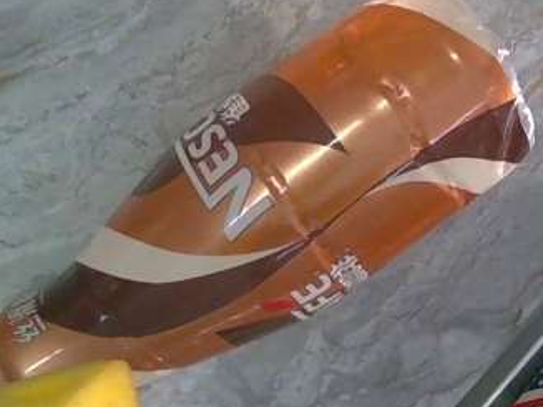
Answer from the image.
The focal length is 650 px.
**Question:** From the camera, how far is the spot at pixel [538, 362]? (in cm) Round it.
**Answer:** 24

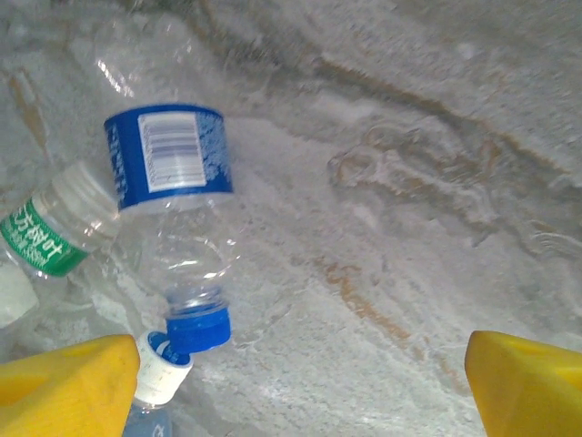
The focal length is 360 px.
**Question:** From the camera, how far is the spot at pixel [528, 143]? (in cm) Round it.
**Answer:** 21

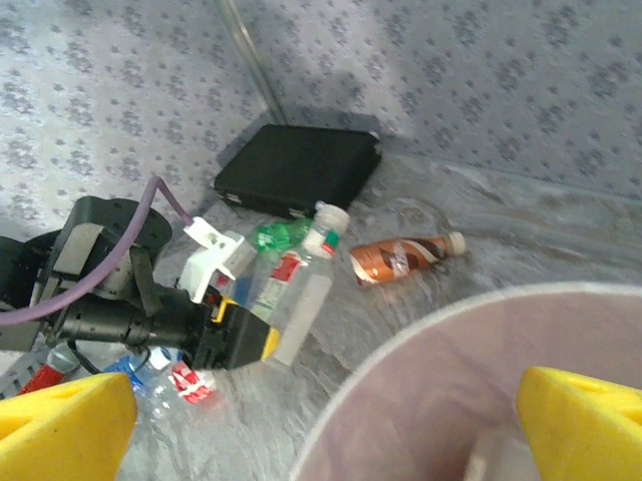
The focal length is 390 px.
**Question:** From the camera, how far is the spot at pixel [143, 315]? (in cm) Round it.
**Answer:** 33

